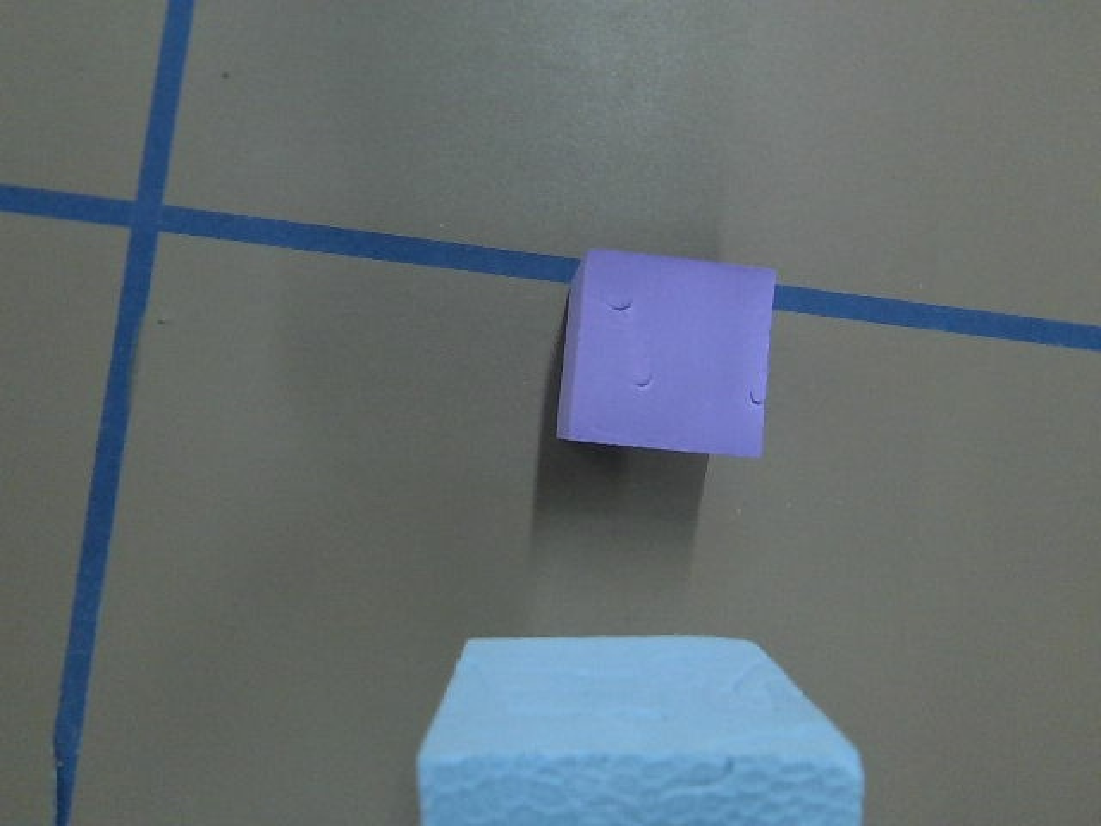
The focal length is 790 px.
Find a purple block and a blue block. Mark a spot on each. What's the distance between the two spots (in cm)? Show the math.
Purple block: at (666, 334), depth ≈ 24.9 cm
Blue block: at (590, 730), depth ≈ 11.4 cm
Difference in the image plane ≈ 7.6 cm
Depth difference = 24.9 − 11.4 = 13.5 cm
Straight-line distance = √(difference in the image plane² + depth difference²) = √(7.6² + 13.5²) = 15.5 cm
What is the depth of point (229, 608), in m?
0.295
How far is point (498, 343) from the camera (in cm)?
30.5
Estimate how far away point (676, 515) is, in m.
0.307
